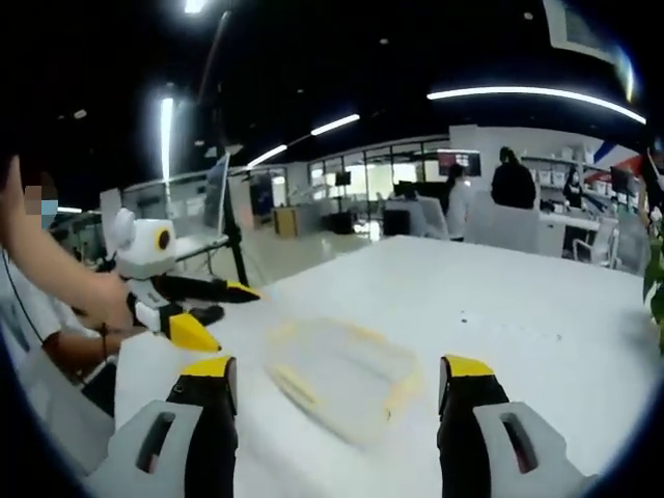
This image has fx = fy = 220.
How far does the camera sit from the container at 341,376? Approx. 275 mm.
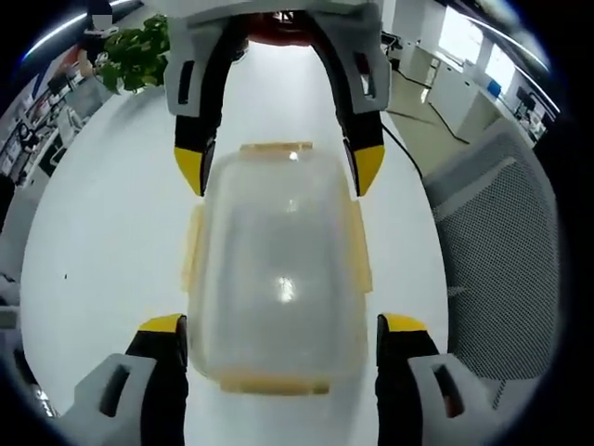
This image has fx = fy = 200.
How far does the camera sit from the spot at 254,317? Approx. 157 mm.
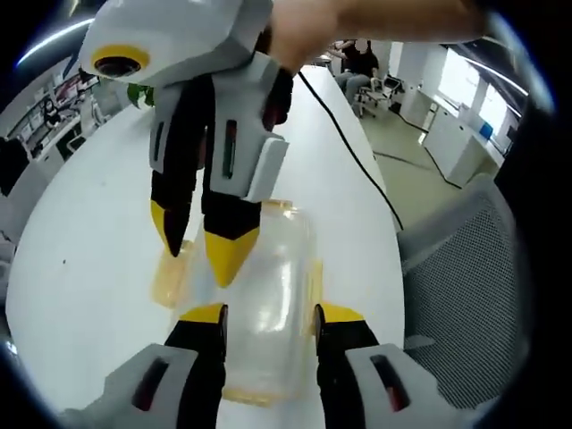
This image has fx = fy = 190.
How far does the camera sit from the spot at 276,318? Approx. 189 mm.
